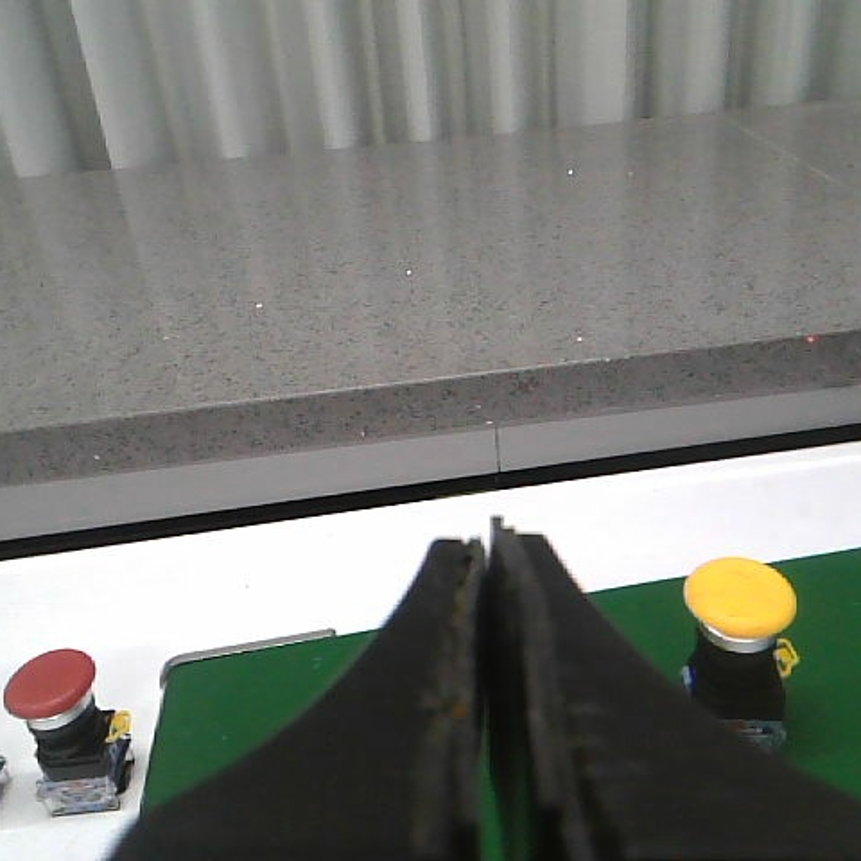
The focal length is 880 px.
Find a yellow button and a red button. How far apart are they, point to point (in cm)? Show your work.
Yellow button: pixel (738, 596), depth ≈ 31.6 cm
Red button: pixel (52, 682), depth ≈ 39.6 cm
Offset in the image plane ≈ 28.9 cm
Depth offset = 39.6 - 31.6 = 8.0 cm
Total distance = sqrt(offset in the image plane^2 + depth offset^2) = sqrt(28.9^2 + 8.0^2) = 30.0 cm
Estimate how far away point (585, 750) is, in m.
0.068
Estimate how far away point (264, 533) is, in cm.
59.4
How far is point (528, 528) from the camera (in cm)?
58.1
